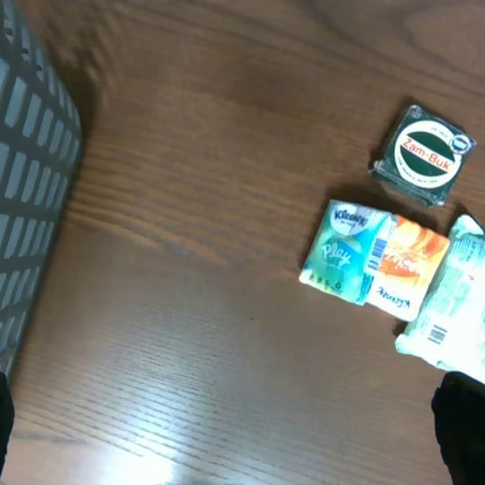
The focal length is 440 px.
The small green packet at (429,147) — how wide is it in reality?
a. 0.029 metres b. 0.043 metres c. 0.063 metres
c.
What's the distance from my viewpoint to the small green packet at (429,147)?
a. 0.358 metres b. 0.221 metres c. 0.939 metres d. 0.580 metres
a.
